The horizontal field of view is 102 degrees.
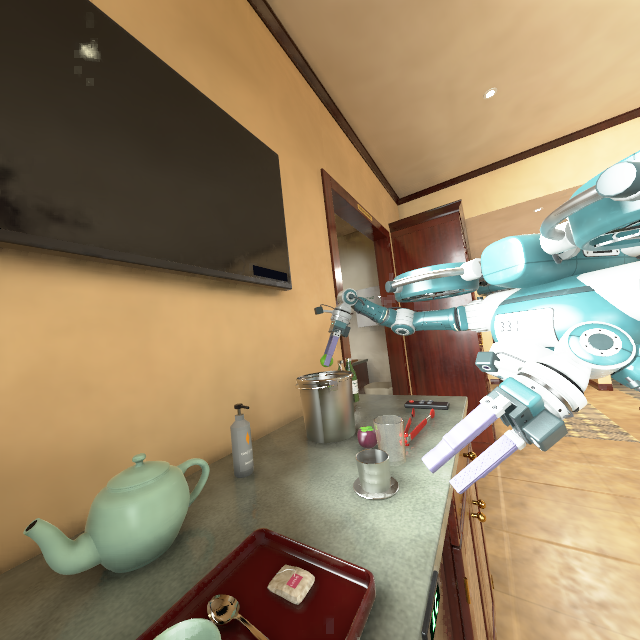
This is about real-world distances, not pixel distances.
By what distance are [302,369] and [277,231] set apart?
0.584 metres

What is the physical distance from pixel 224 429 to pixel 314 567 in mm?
508

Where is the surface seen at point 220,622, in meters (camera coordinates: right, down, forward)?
(-0.111, 0.337, 0.286)

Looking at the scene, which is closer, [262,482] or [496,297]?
[262,482]

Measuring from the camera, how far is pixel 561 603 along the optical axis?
1079mm

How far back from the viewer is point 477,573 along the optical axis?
752mm

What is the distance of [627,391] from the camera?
3.641 m

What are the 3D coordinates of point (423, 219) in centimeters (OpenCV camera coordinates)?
(101.9, -98.9, 253.2)

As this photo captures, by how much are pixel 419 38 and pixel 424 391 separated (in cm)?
256.3

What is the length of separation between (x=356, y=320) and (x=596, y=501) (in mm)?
2417

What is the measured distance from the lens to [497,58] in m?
1.581

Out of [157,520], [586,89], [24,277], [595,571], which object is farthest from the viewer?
[586,89]

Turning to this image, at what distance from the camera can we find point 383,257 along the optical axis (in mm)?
2567

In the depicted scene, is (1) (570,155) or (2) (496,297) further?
(1) (570,155)

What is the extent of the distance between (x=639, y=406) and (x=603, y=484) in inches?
88.55

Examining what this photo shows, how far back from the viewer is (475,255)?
4.366 metres

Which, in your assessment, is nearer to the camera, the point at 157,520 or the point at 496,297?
the point at 157,520

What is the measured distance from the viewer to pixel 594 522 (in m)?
1.469

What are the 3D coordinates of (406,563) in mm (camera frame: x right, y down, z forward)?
(115, 325, 343)

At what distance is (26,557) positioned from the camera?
43.0 cm

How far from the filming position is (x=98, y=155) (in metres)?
0.536

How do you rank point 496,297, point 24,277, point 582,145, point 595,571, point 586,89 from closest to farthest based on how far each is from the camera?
point 24,277 < point 496,297 < point 595,571 < point 586,89 < point 582,145

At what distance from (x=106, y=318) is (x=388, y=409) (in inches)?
37.36
